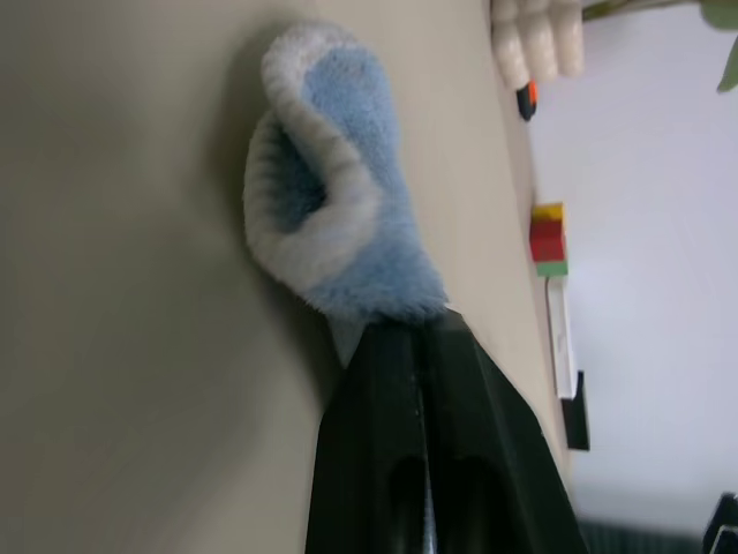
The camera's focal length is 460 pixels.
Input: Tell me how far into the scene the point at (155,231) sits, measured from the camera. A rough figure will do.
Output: ~72 mm
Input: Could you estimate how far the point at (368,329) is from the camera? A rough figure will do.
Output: ~72 mm
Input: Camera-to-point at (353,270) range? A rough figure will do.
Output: ~75 mm
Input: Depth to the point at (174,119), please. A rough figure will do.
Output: ~77 mm
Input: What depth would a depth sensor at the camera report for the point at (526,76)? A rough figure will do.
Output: ~473 mm
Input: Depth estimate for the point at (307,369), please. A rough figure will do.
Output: ~99 mm
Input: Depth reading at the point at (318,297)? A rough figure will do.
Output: ~77 mm
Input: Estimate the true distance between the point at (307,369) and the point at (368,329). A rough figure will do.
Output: ~33 mm
